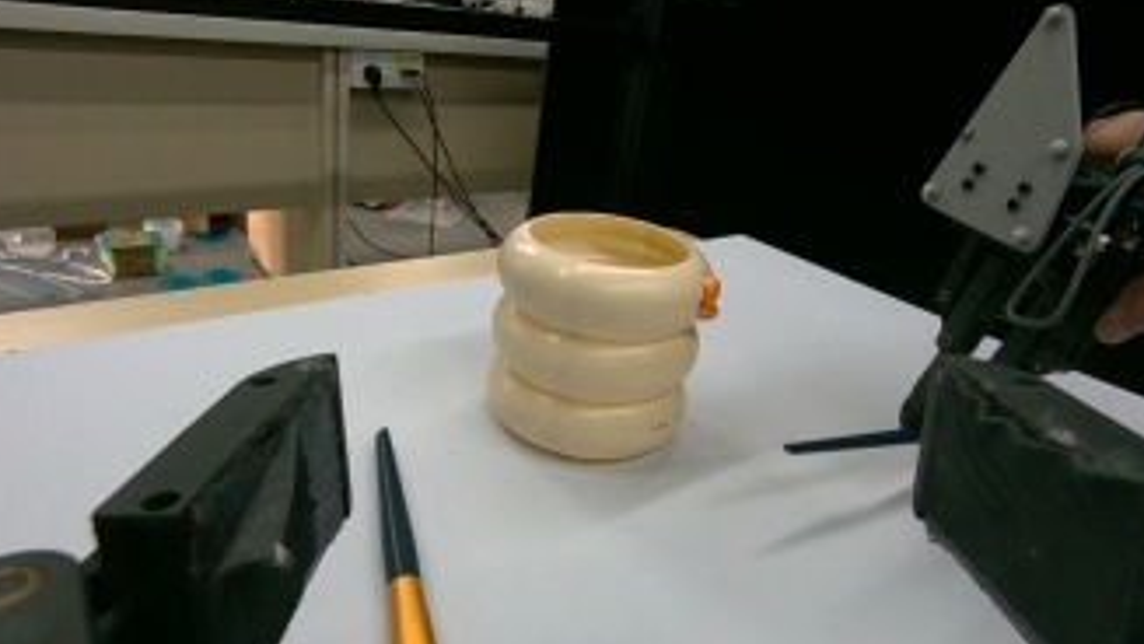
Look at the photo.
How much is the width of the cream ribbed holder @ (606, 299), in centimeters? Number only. 9.6
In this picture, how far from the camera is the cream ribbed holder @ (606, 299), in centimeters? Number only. 32.6
